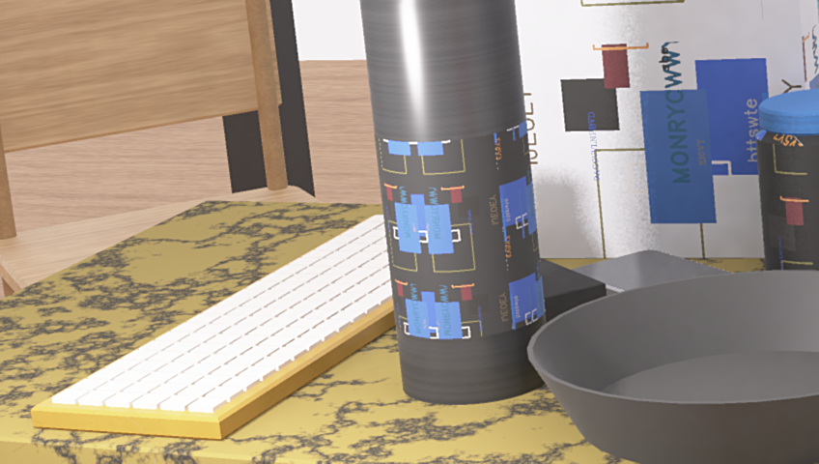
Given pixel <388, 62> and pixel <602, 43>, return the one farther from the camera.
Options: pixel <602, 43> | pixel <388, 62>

pixel <602, 43>

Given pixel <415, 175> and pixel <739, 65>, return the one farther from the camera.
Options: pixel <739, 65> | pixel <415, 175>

pixel <739, 65>

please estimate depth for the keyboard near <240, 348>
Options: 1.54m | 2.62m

1.54m

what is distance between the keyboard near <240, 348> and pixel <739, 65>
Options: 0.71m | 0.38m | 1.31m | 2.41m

0.38m

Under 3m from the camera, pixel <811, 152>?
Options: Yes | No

Yes

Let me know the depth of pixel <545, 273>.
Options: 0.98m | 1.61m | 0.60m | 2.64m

1.61m

